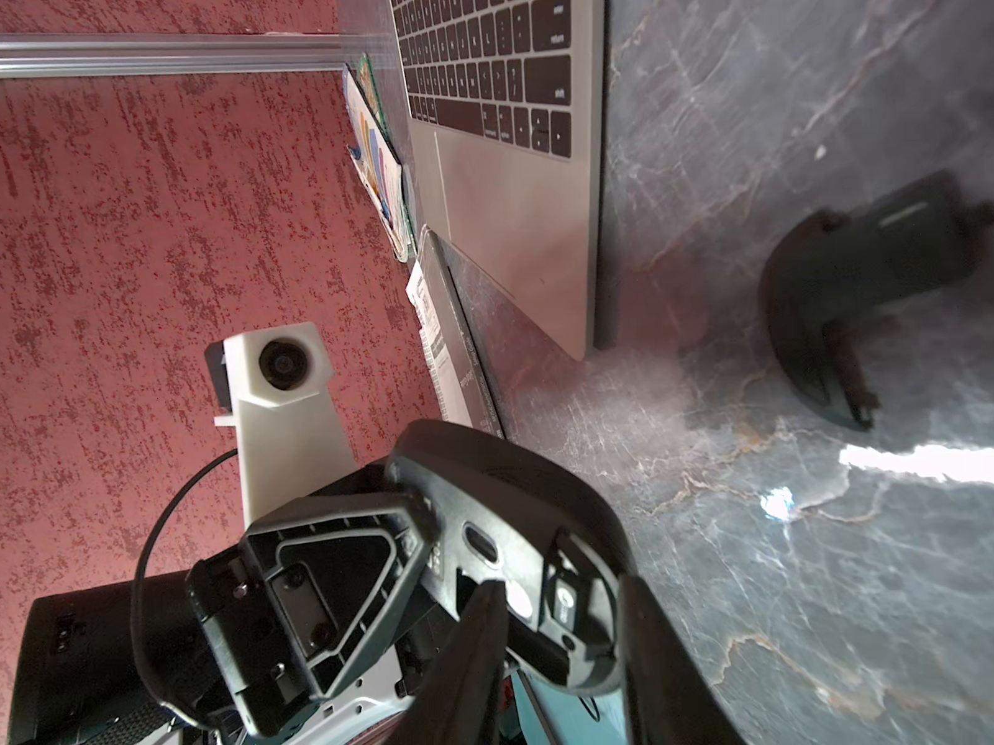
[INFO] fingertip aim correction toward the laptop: left: 0.028 meters / up: 0.120 meters
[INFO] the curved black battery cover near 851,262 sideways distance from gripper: right: 0.071 meters
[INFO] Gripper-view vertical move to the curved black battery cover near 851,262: up
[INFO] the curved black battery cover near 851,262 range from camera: 0.101 meters
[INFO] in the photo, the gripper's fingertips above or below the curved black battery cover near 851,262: below
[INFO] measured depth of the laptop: 0.212 meters
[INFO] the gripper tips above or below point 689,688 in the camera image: above
